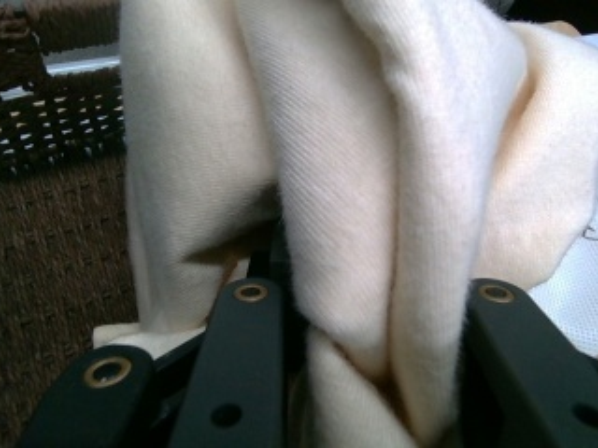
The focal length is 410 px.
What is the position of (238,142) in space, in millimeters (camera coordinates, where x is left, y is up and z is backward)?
(12, 16, -82)

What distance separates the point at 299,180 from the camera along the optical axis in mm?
72

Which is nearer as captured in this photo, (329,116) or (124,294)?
(329,116)

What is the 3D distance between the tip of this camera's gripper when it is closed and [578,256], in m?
0.37

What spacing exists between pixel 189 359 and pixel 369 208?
4.1cm

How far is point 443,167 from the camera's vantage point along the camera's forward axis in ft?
0.22

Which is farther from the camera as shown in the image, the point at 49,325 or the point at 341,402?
the point at 49,325

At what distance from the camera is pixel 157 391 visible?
0.06 m

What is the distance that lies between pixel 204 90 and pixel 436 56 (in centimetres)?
4.4

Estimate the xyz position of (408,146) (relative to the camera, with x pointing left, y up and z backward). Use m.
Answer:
(-0.018, 0.013, -0.067)

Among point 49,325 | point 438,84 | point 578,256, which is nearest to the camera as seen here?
point 438,84

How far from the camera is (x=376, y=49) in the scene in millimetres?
69

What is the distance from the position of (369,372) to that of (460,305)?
0.02m

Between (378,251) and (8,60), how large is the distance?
9.59 inches

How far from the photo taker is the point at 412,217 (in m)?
0.07

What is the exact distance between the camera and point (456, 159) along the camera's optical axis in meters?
0.07

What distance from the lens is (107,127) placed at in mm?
292

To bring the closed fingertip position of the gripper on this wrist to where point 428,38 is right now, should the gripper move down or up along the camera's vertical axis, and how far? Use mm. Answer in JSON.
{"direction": "up", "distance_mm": 32}

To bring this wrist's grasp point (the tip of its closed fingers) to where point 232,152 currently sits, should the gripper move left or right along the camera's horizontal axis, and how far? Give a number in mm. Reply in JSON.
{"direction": "left", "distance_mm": 25}

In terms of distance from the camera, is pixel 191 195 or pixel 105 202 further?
pixel 105 202

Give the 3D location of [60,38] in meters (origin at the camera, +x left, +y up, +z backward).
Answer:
(0.128, 0.100, -0.218)

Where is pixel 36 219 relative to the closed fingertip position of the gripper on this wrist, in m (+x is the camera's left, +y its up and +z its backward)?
(0.184, 0.005, -0.156)

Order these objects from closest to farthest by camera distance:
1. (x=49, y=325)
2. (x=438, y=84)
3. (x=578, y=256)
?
(x=438, y=84), (x=49, y=325), (x=578, y=256)

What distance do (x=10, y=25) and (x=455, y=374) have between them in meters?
0.25

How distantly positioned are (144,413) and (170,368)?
1.1cm

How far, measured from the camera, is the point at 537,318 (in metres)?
0.07

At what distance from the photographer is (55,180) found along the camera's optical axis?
282mm
